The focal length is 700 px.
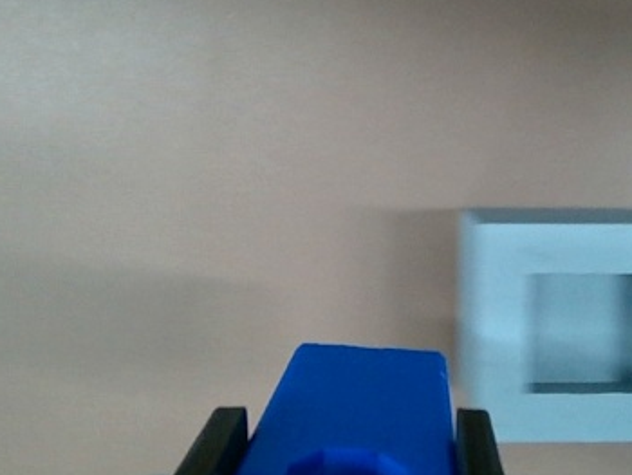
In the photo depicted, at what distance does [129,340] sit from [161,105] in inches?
4.78

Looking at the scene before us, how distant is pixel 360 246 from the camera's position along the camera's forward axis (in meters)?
0.357

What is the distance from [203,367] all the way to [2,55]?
18.7cm

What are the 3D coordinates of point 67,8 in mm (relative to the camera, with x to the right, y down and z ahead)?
(-123, -115, 357)

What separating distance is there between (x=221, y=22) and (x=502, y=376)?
217mm

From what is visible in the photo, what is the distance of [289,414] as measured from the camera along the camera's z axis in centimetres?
16.3

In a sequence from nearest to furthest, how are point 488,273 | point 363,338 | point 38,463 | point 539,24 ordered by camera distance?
point 488,273
point 539,24
point 363,338
point 38,463

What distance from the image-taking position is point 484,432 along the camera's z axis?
0.452 ft

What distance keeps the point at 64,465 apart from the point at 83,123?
0.582 ft

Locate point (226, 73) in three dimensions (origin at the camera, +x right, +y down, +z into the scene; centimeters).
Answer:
(-4.4, -8.3, 35.3)

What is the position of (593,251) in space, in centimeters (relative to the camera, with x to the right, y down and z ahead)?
(11.2, 0.6, 27.1)

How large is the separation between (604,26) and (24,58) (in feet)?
0.959

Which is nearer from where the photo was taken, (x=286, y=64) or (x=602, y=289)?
(x=602, y=289)

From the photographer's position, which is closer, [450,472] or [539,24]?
[450,472]

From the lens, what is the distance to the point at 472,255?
29.6 centimetres

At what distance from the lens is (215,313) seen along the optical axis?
36.9cm

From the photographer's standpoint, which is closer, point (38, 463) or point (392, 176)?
point (392, 176)

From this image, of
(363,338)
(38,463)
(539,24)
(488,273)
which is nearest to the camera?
(488,273)

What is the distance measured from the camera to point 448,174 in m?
0.348

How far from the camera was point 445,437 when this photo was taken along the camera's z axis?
0.508ft

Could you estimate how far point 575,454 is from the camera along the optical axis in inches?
14.15

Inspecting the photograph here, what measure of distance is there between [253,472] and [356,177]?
9.04 inches

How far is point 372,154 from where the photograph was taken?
0.351m
